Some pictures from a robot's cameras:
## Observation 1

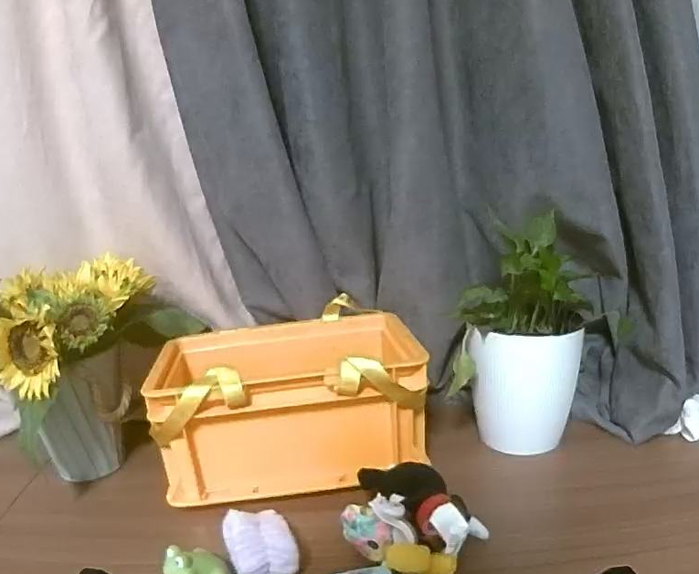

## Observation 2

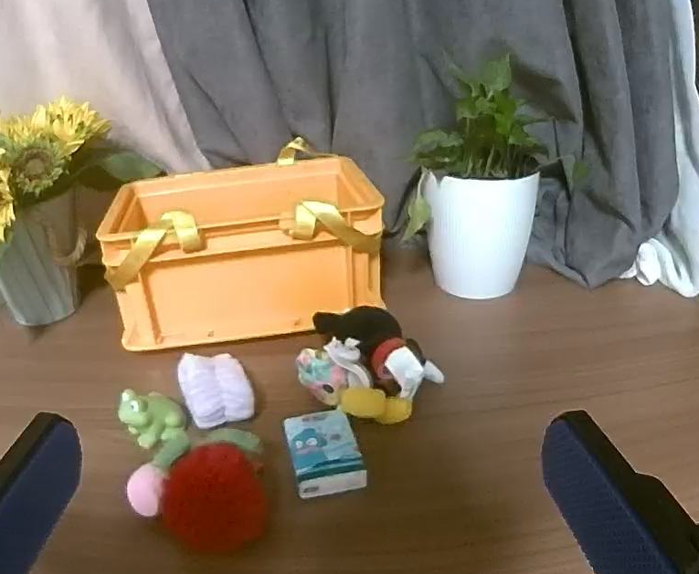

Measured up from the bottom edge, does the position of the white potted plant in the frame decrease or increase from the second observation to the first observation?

decrease

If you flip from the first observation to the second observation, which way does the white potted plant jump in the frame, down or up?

up

